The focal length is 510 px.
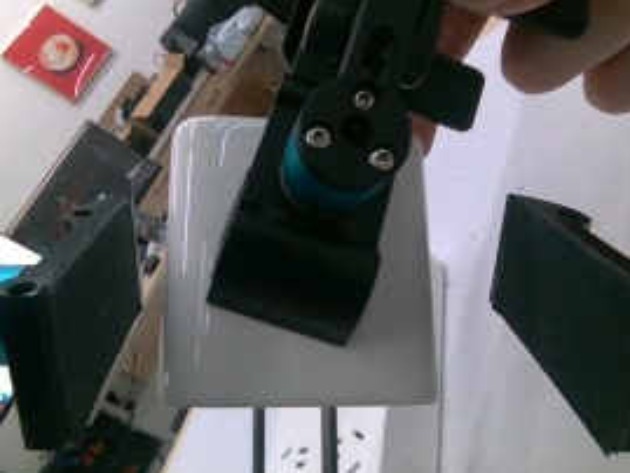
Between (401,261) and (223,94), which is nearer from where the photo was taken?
(401,261)

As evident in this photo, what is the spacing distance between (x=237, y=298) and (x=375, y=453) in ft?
0.507

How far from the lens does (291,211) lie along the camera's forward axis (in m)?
0.064

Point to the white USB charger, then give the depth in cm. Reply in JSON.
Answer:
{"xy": [202, 357], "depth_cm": 6.8}

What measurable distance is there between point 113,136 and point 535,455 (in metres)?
1.885

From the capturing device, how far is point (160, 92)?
9.444 feet

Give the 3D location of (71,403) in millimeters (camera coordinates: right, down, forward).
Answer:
(-43, 29, 86)

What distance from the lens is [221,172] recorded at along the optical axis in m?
0.072

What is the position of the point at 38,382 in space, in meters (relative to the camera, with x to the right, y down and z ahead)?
(-0.046, 0.025, 0.082)

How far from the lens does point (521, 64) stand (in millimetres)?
113

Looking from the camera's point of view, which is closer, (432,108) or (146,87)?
(432,108)

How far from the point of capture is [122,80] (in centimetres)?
319.2

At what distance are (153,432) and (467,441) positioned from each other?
174.1cm

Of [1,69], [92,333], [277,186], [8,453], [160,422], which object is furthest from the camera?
[1,69]

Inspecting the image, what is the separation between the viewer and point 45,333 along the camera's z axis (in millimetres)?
79

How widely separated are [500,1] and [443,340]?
0.192 meters

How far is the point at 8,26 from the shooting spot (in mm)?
2901

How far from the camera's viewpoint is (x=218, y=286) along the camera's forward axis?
2.57 inches
